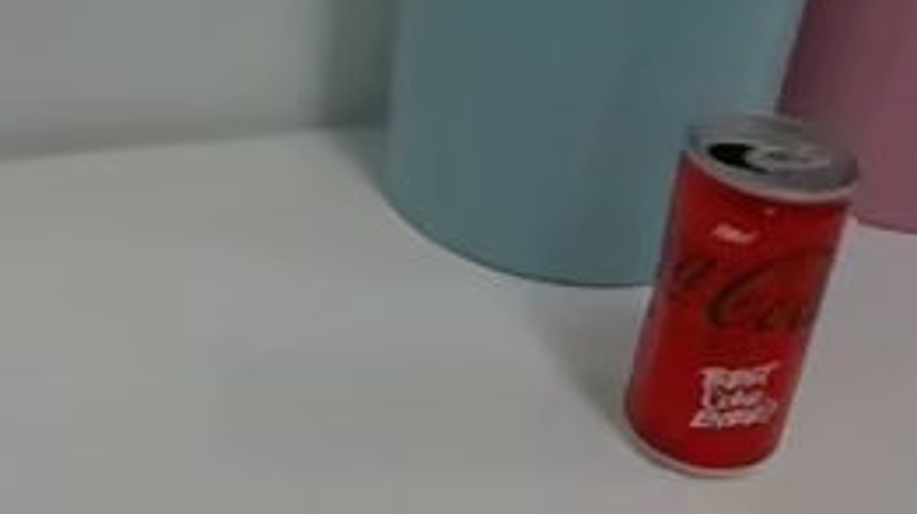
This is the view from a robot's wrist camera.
Okay, and how long is the small red aluminum can? Roughly is fine. Say it as you would aloud.
one hundred eleven millimetres
How wide is the small red aluminum can, for grasping purposes? Roughly is fine. Say it as you would aloud.
forty-seven millimetres
I'd like the distance from the camera to the small red aluminum can. Roughly is fine. Say it as you would aloud.
three hundred eighty-seven millimetres
